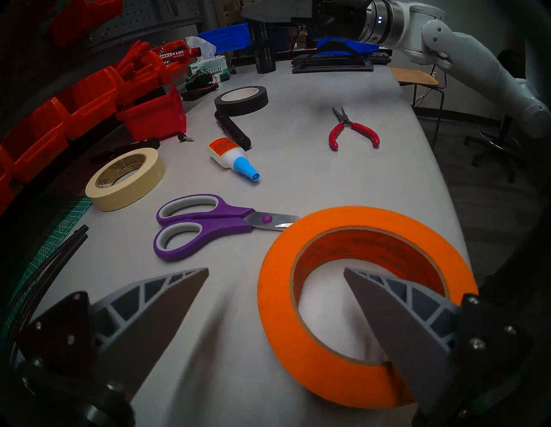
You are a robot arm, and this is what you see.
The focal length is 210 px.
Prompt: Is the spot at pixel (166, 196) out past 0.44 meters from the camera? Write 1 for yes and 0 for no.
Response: 0

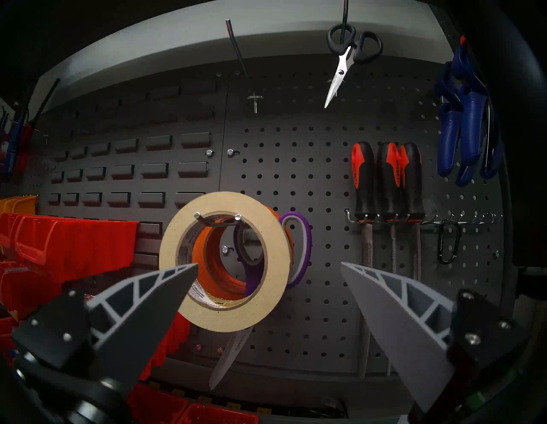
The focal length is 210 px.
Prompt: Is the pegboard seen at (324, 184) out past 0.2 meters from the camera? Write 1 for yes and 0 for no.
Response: 1

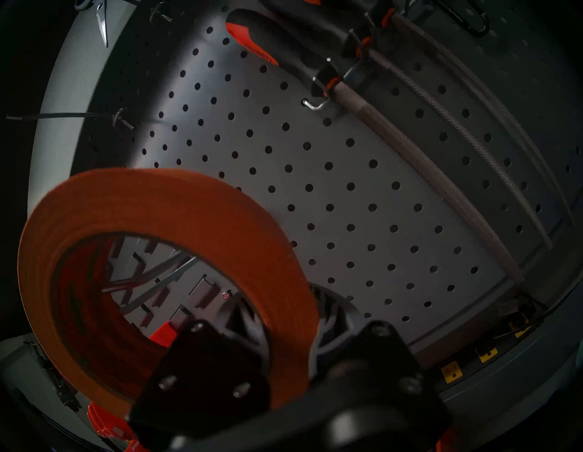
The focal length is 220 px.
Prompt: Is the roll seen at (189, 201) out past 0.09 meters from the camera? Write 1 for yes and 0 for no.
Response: 0

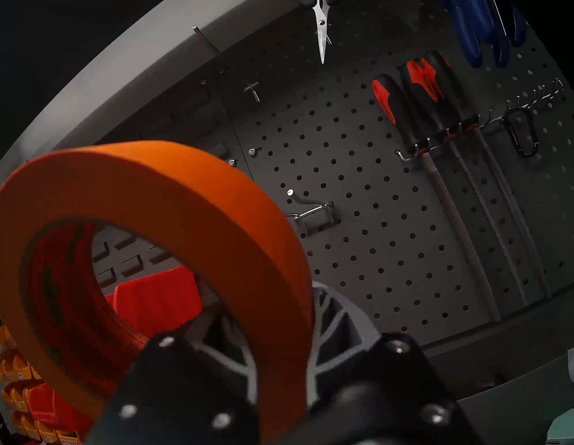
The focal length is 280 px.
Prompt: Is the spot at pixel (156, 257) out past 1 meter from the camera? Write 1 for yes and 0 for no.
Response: 0

